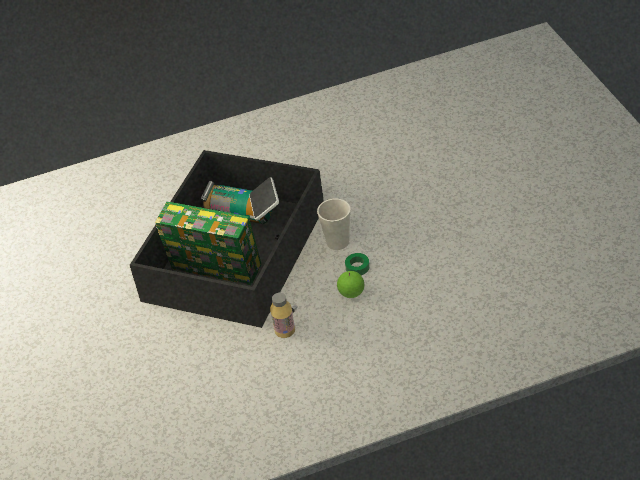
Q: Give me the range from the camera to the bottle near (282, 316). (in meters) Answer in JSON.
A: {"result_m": 2.59}
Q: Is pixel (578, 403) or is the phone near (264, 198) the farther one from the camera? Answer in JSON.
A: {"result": "pixel (578, 403)"}
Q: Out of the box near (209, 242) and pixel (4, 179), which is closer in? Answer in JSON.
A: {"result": "box near (209, 242)"}
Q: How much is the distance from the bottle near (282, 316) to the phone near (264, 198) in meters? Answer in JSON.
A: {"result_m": 0.33}
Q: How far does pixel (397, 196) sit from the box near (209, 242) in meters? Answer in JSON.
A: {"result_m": 0.51}
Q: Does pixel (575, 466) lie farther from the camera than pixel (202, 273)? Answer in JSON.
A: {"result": true}
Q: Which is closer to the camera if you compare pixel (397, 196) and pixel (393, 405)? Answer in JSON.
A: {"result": "pixel (393, 405)"}
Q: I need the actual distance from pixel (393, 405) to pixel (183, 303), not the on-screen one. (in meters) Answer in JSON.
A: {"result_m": 0.54}
